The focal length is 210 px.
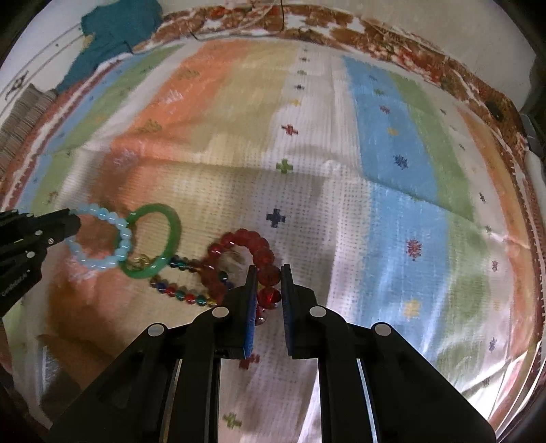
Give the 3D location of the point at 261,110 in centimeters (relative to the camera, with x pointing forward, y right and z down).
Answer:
(23.7, -1.3, -14.2)

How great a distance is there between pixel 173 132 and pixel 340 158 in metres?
0.20

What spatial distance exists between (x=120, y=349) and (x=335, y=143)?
0.31 m

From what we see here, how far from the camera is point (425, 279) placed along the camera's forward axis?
16.1 centimetres

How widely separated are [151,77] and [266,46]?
249 millimetres

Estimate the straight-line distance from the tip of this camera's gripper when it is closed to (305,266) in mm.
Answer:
41

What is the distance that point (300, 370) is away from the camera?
0.13 meters

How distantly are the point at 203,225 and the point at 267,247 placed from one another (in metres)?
0.06

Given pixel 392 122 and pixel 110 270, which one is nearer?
pixel 110 270

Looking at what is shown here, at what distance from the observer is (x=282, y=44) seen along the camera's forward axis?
348mm

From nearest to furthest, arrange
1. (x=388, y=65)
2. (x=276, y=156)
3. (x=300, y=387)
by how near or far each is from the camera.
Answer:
(x=300, y=387) → (x=276, y=156) → (x=388, y=65)

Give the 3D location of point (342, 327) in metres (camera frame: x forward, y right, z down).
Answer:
(0.069, 0.026, 0.039)

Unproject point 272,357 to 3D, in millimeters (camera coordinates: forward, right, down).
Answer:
(131, 0, 99)

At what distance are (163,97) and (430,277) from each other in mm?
425

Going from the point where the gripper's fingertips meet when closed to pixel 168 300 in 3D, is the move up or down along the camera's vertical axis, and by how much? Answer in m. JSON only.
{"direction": "down", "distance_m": 0.028}

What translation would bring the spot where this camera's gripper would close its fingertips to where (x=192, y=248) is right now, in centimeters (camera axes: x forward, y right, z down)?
(3.8, -6.8, -1.5)

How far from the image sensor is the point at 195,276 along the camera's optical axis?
0.520 feet

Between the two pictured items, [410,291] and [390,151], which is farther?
[390,151]

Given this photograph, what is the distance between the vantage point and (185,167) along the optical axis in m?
0.20

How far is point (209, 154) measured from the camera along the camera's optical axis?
0.21 metres

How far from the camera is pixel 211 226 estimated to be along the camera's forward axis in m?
0.18

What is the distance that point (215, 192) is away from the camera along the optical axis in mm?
187

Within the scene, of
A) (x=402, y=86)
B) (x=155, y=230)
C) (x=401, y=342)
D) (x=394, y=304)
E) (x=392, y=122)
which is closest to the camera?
(x=401, y=342)

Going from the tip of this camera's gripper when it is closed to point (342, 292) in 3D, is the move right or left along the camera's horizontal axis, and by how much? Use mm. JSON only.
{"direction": "right", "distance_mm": 55}

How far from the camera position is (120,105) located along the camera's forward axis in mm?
251

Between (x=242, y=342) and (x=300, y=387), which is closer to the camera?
(x=242, y=342)
